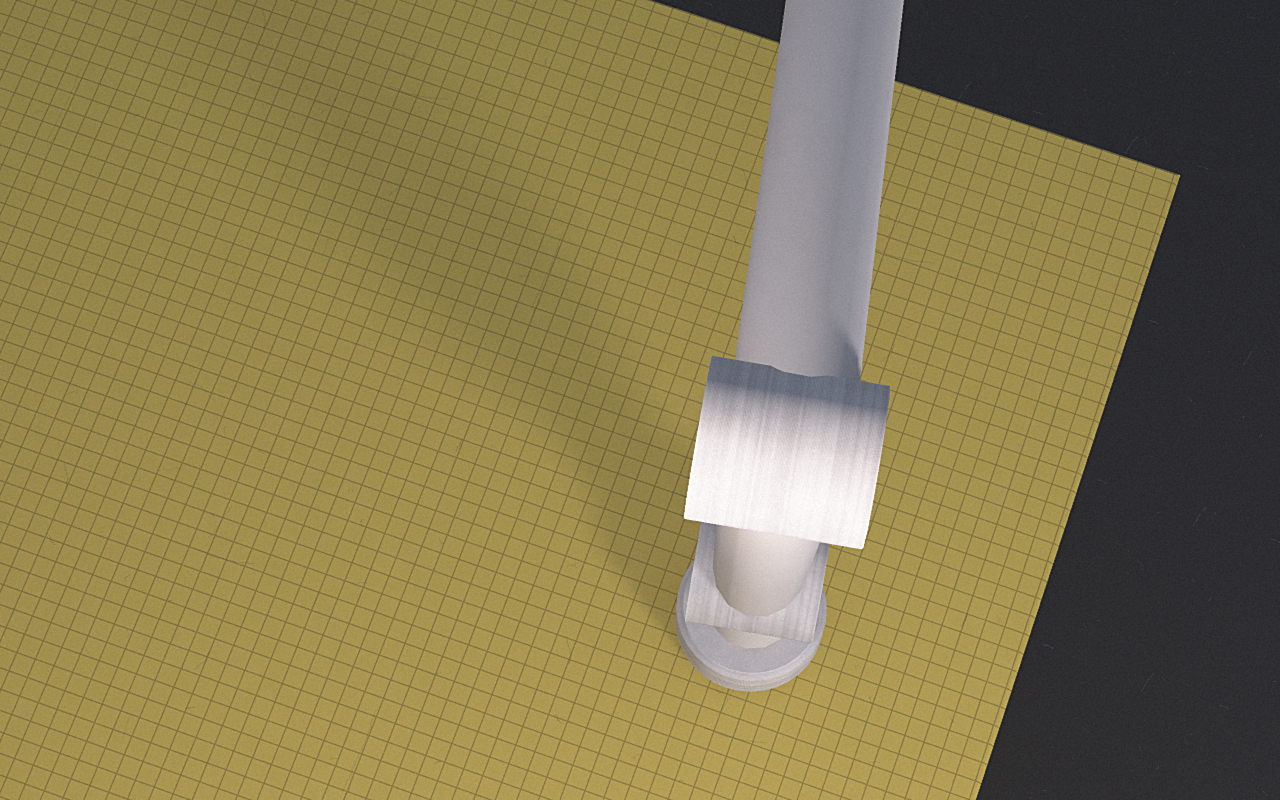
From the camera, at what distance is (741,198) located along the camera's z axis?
2.155 metres

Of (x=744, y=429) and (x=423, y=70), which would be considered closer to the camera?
(x=744, y=429)

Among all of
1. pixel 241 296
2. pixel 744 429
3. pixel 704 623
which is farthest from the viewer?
pixel 241 296

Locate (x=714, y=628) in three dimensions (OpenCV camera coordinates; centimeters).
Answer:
(4.5, 13.8, 202.6)

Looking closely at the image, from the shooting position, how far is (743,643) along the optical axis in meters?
2.014

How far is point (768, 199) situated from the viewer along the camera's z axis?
145.7cm

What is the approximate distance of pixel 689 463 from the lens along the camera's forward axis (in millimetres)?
2096

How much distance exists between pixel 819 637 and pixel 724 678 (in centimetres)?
6.3

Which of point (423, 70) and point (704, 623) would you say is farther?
point (423, 70)

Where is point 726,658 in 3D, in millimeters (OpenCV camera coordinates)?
(52, 156, 2020)

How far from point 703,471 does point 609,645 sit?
2.296 feet

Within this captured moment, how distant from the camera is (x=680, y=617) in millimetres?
2030

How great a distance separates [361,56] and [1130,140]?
3.114ft

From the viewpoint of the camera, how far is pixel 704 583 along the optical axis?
193.3 cm

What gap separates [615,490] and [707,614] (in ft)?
0.555

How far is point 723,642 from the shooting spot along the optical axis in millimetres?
2023

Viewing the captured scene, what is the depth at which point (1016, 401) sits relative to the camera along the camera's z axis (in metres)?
2.113

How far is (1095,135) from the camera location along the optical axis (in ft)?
9.554

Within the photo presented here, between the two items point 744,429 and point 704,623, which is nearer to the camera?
point 744,429

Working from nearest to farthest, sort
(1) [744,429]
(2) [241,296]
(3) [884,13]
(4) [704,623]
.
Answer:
(1) [744,429] < (3) [884,13] < (4) [704,623] < (2) [241,296]

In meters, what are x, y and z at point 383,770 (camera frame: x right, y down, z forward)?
(-0.155, 0.224, 2.029)

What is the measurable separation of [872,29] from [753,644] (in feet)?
1.968

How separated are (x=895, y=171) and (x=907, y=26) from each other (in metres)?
0.803
